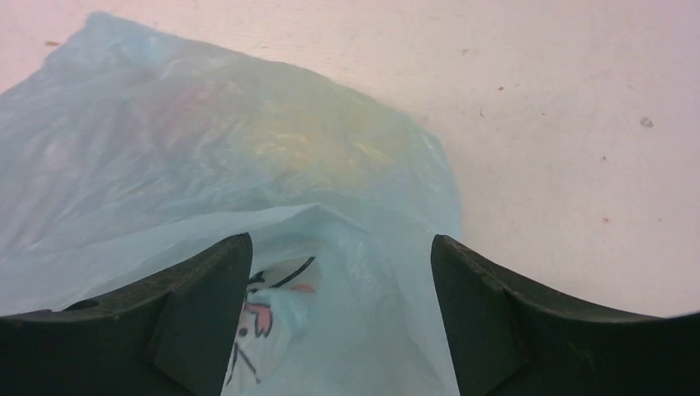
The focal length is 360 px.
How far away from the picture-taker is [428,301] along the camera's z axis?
27.3cm

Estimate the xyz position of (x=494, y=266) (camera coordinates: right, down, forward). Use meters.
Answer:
(0.043, 0.020, 0.105)

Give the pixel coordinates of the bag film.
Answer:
[206,149]

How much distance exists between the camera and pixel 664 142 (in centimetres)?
31.2

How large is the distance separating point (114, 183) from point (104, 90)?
84 millimetres

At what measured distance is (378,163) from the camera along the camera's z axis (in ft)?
0.964

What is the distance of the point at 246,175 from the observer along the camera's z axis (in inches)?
11.22

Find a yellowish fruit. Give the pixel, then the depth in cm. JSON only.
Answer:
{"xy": [318, 140], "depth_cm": 29.3}

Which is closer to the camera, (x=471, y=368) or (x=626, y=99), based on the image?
(x=471, y=368)

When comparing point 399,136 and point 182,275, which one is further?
point 399,136

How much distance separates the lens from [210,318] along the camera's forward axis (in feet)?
0.345

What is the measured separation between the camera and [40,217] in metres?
0.274

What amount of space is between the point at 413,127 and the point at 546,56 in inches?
5.59

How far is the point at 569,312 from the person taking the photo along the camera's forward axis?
0.220ft

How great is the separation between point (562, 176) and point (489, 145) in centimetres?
6.8

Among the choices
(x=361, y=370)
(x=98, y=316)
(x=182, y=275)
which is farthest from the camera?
(x=361, y=370)

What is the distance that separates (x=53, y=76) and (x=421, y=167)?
1.072ft

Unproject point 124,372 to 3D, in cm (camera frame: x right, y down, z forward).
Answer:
(-4.0, 3.2, 6.4)

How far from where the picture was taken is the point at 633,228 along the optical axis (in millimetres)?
299
